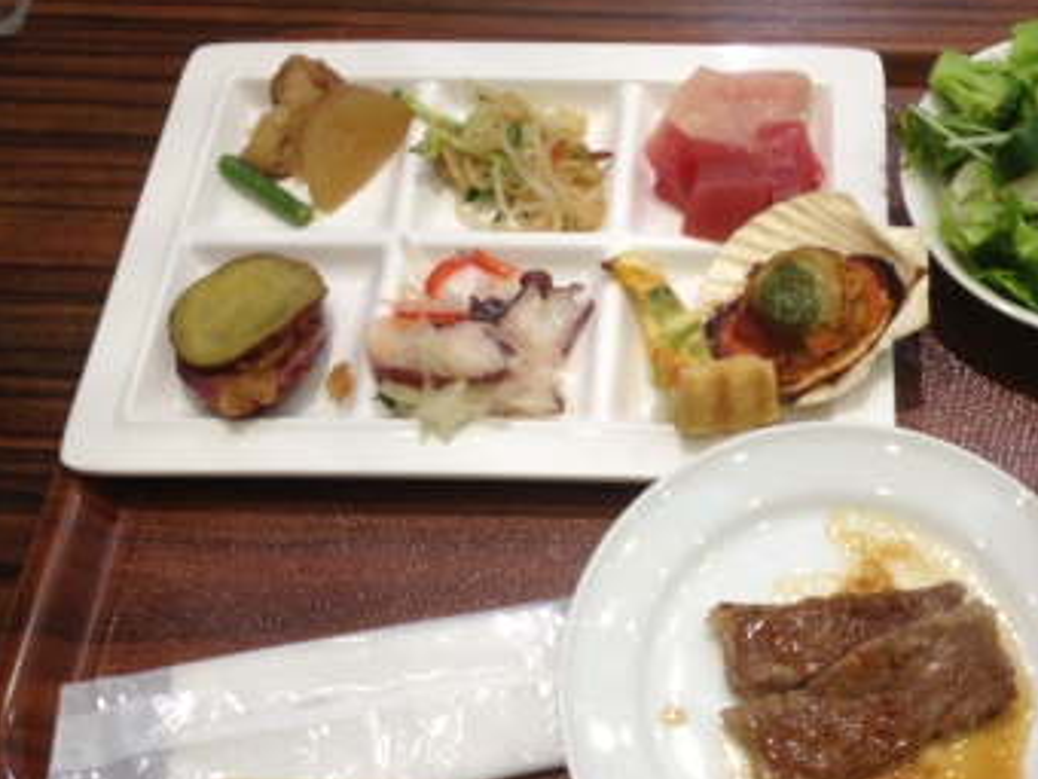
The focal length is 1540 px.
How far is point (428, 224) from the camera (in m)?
0.572
